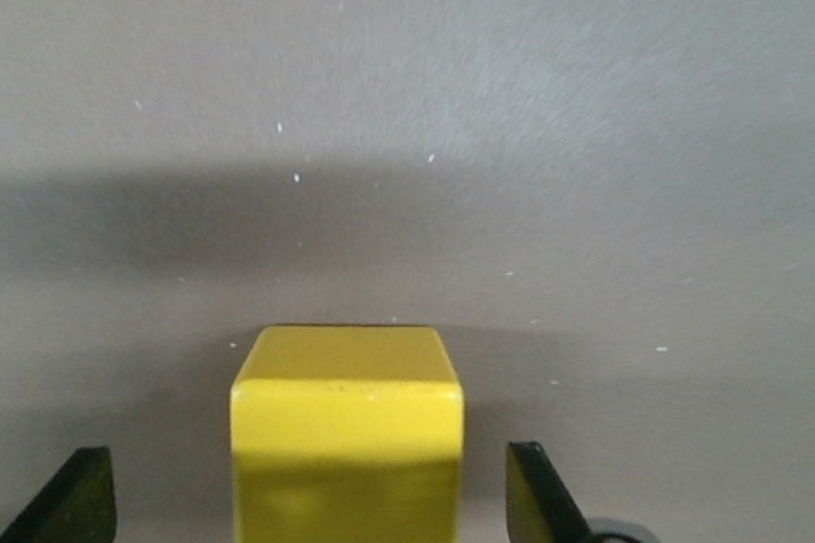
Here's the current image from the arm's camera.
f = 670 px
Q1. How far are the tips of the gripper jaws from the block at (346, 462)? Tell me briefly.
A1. The block at (346, 462) sits 0.7 in from the gripper's fingertips.

